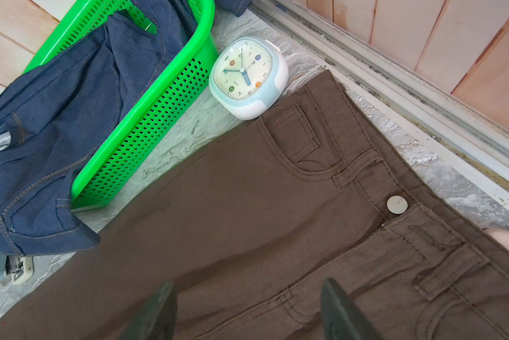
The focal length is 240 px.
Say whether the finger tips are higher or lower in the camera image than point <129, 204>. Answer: In the camera image, the finger tips appear lower than point <129, 204>.
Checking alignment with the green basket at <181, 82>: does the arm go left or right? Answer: Confirmed: left.
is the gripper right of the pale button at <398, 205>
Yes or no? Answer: No.
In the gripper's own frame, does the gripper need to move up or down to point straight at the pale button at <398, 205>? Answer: Shift down.
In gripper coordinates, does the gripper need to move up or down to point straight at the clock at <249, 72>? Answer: The gripper should go up.
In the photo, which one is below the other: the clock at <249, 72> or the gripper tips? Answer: The gripper tips appear below the clock at <249, 72> in the photo.
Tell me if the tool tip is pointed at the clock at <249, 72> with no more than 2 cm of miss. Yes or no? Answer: No.
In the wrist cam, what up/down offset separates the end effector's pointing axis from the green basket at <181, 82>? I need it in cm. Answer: 2.9 cm up in the tool frame.
